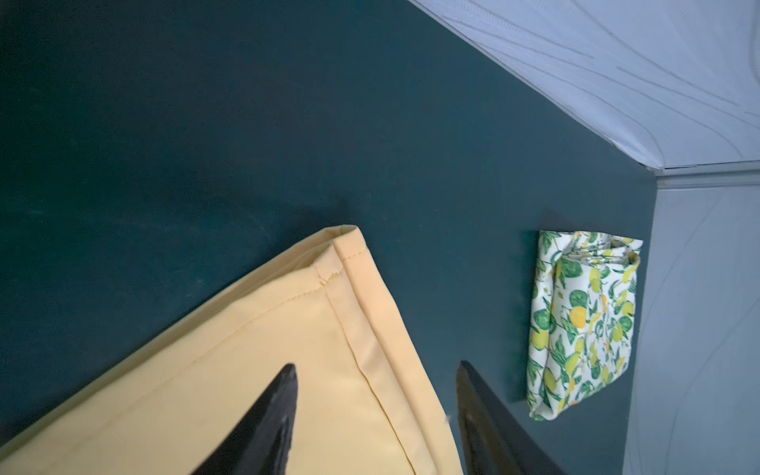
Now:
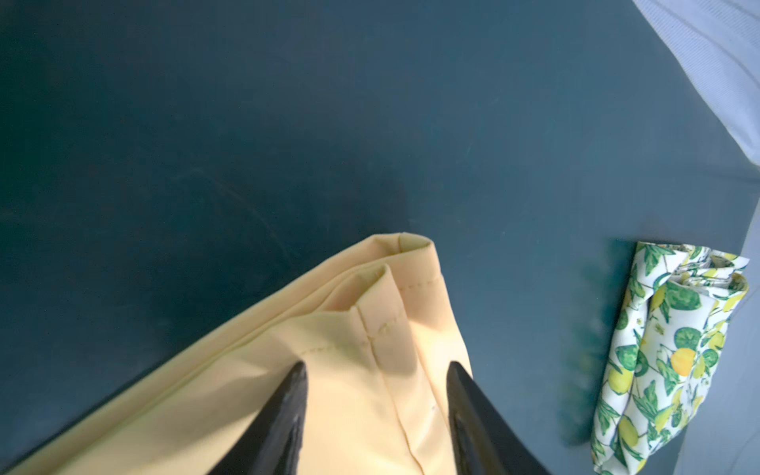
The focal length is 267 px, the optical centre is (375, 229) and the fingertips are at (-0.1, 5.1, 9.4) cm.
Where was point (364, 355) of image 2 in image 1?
[320, 297]
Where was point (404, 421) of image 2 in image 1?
[351, 343]
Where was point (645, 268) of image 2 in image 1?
[543, 249]
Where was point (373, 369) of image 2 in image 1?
[327, 307]
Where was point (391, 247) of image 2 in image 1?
[336, 234]
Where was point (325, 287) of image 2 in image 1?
[296, 260]
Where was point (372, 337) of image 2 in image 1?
[325, 285]
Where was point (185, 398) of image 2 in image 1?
[210, 326]
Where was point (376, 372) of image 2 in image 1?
[329, 308]
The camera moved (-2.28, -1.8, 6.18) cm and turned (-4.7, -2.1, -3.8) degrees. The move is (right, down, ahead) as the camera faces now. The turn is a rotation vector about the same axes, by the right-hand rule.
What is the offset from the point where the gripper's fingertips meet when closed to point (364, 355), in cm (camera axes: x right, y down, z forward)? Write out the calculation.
In image 1: (320, 297)
Lens distortion: small
Corrected for the turn = (320, 297) rotated by (4.7, 2.1, 3.8) degrees = (327, 270)
Disparity in y = 270 − 355 = -85 px
Pixels from centre = 270 − 229 = 41 px
Depth = (focal length × move down − pixels from centre × move ahead) / disparity = (267 × (-1.8) − 41 × 6.18) / (-85) = (-480.6 − 253.38) / (-85) = -733.98 / (-85) = 8.6 cm
Right of the camera ≈ -0.4 cm
Down from the camera ≈ 3.8 cm
From the fingertips = (right, down, depth) − fingertips = (-0.4, 3.8, 8.6) − (-0.1, 5.1, 9.4) = (-0.3, -1.3, -0.8) cm
Between the fingers? maybe
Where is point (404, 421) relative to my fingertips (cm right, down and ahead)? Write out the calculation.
In image 1: (351, 343)
Lens distortion: small
Corrected for the turn = (351, 343) rotated by (4.7, 2.1, 3.8) degrees = (355, 316)
Disparity in y = 316 − 421 = -105 px
Pixels from centre = 316 − 229 = 87 px
Depth = (focal length × move down − pixels from centre × move ahead) / disparity = (267 × (-1.8) − 87 × 6.18) / (-105) = (-480.6 − 537.66) / (-105) = -1018.26 / (-105) = 9.7 cm
Right of the camera ≈ 1.1 cm
Down from the camera ≈ 6.6 cm
From the fingertips = (right, down, depth) − fingertips = (1.1, 6.6, 9.7) − (-0.1, 5.1, 9.4) = (1.2, 1.5, 0.3) cm
Between the fingers? maybe
